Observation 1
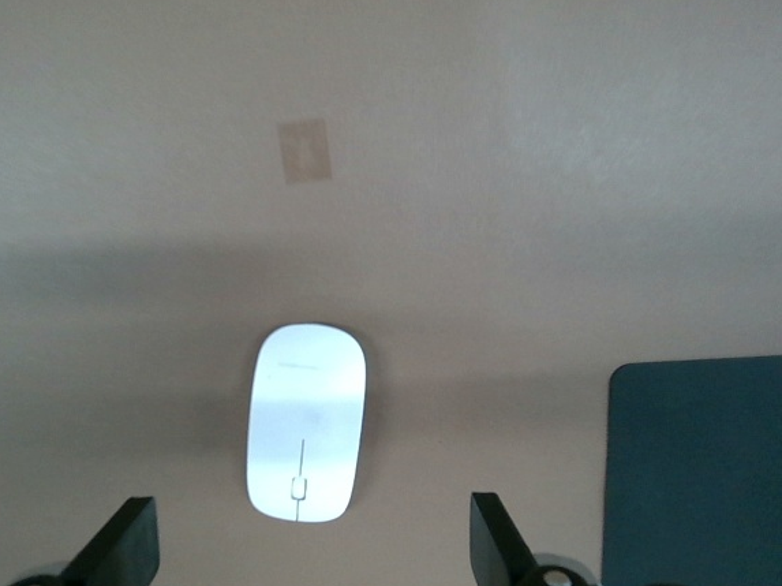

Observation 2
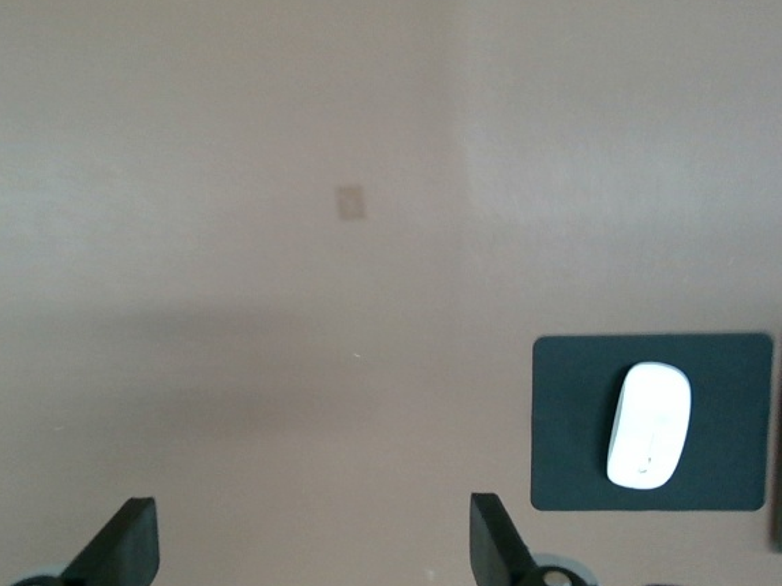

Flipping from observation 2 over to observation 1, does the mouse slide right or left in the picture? left
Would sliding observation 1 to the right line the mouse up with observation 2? yes
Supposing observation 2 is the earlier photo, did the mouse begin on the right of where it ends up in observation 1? yes
